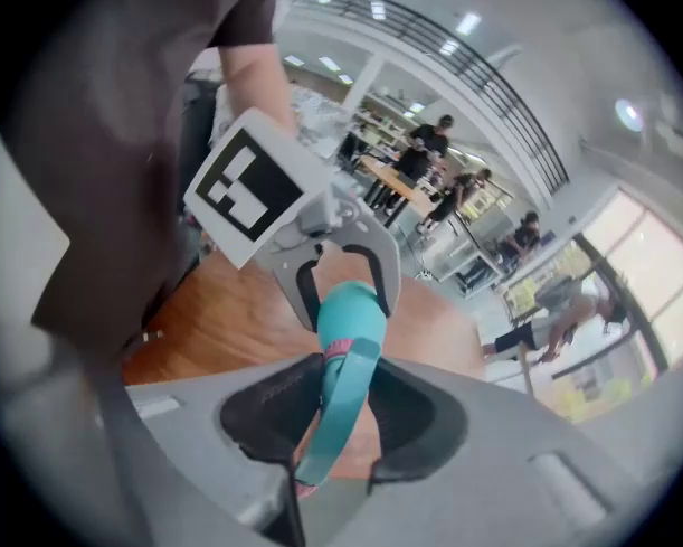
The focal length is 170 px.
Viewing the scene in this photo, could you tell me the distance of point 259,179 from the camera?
0.085 meters

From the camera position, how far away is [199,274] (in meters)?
0.301

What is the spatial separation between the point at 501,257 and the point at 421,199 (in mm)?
1542

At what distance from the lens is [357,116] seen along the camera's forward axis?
255.0 cm

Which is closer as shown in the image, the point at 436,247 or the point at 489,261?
the point at 489,261

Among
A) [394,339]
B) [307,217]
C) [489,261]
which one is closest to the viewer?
[307,217]

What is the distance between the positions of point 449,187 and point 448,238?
4.459 feet

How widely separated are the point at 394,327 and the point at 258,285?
0.352 meters

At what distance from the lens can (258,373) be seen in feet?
0.226

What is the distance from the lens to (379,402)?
85 millimetres

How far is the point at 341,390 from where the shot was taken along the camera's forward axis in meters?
0.079

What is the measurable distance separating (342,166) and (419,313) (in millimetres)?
1400

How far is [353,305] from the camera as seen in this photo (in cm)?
15.7

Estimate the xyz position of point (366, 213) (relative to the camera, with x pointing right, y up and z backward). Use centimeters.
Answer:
(2.0, 4.8, -13.0)

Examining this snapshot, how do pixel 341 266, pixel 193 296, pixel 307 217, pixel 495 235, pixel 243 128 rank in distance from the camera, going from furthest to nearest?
pixel 495 235 → pixel 341 266 → pixel 193 296 → pixel 307 217 → pixel 243 128

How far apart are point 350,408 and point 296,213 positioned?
0.116m

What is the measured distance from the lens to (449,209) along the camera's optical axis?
2.379 m

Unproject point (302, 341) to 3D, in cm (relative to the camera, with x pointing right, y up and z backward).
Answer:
(-7.9, -13.7, -32.3)

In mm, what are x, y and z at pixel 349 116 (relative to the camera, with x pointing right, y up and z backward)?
(31, 721, -608)

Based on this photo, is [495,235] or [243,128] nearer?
[243,128]

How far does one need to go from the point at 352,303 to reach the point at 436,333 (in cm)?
46.6

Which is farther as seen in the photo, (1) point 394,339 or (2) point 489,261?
(2) point 489,261

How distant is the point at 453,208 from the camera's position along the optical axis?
2.344 m
